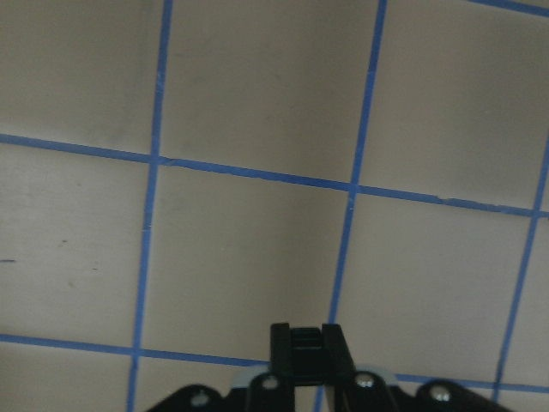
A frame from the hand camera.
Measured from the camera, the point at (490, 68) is 47.4 centimeters away.
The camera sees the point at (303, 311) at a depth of 50.6 centimeters.
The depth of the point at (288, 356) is 13.1 centimeters.
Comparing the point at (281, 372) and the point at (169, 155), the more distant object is the point at (169, 155).
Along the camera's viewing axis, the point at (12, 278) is 47.7 centimeters out.
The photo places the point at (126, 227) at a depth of 47.6 centimeters.
